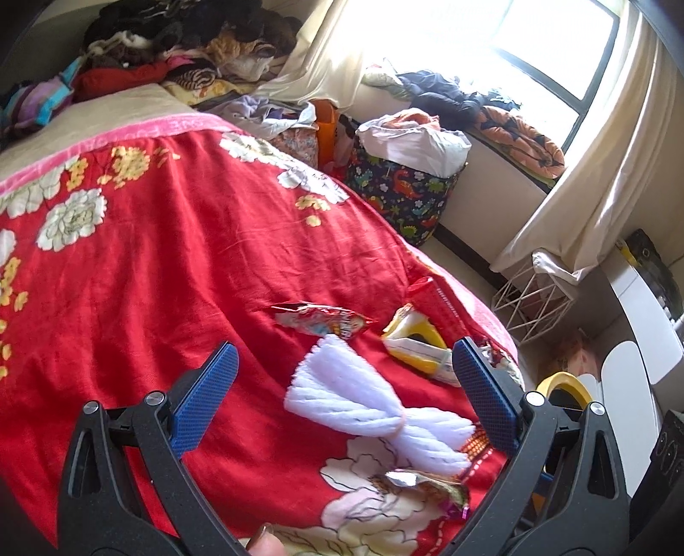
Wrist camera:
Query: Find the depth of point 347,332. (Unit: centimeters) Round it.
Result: 21
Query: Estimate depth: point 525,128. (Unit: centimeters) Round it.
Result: 96
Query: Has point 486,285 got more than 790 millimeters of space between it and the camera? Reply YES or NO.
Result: YES.
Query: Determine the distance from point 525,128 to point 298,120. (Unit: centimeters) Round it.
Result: 116
